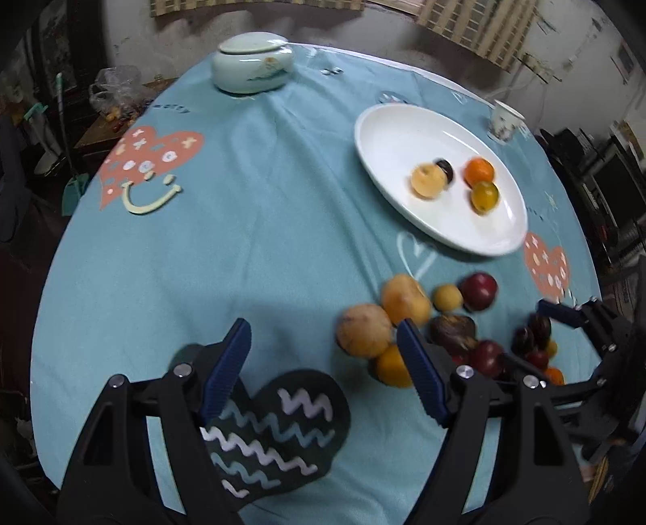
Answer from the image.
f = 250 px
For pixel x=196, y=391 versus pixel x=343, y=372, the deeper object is pixel x=343, y=372.
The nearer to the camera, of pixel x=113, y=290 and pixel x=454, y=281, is pixel x=113, y=290.
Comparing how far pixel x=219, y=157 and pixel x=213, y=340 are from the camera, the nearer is pixel x=213, y=340.
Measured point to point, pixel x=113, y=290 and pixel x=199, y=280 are 0.091 metres apart.
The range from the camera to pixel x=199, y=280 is 0.184 metres.
